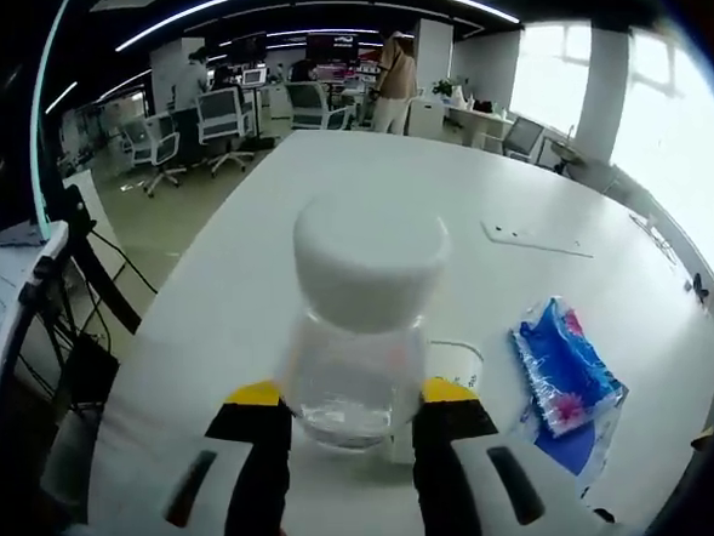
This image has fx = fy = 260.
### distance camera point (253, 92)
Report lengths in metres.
~2.5 metres

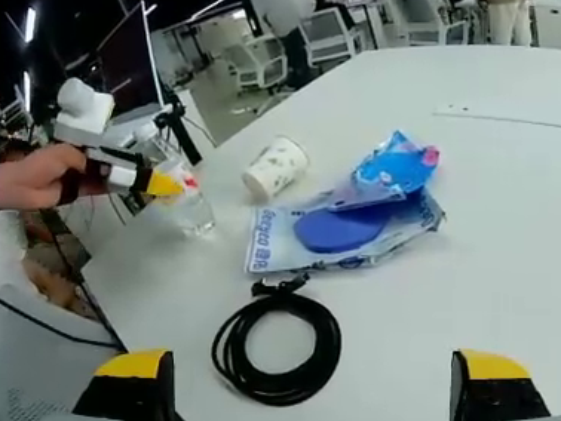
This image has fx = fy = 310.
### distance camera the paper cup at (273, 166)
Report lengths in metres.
~0.4 metres

